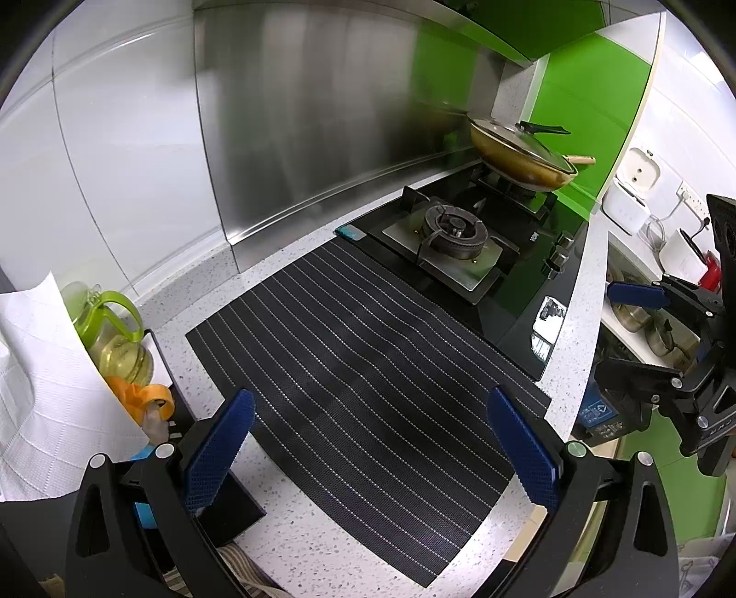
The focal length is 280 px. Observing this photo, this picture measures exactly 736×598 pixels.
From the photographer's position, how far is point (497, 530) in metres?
0.23

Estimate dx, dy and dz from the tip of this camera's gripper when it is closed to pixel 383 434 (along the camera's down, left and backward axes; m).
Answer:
(0.101, -0.015, -0.165)

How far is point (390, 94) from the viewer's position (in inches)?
15.75

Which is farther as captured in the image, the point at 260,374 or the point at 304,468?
the point at 260,374

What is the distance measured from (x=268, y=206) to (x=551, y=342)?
0.49 metres

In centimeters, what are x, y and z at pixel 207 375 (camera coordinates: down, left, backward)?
(8.0, 20.6, -30.9)

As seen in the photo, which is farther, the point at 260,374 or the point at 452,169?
the point at 452,169

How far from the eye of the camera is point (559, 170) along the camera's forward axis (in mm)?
488

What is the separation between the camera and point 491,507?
0.808 feet

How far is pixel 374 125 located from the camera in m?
0.43

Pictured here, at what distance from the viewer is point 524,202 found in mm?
652

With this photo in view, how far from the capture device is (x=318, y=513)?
0.767 feet

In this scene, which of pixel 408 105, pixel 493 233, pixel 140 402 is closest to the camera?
pixel 140 402

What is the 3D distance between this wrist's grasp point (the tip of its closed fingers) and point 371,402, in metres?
0.20

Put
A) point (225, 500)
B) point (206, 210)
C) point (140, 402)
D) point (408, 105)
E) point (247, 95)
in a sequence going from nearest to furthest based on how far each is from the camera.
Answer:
point (140, 402), point (225, 500), point (247, 95), point (206, 210), point (408, 105)

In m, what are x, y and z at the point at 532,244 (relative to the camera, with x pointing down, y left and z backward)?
(-0.152, -0.362, -0.546)

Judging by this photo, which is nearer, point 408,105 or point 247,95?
point 247,95

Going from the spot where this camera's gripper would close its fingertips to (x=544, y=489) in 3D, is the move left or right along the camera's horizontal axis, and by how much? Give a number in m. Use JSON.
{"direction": "right", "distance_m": 0.050}

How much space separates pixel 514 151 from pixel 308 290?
53.5 cm

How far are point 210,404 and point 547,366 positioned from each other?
471mm

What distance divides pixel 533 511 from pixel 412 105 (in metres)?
0.71

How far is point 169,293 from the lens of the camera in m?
0.32

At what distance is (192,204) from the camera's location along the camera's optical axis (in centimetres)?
28.8

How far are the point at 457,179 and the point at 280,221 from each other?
51.9cm

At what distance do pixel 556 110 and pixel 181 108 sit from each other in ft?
3.47

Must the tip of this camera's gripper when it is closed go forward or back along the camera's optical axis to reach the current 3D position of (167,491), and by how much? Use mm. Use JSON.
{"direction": "back", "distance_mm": 85}

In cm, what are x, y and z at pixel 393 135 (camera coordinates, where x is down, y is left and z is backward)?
(-35.2, -4.6, -48.6)
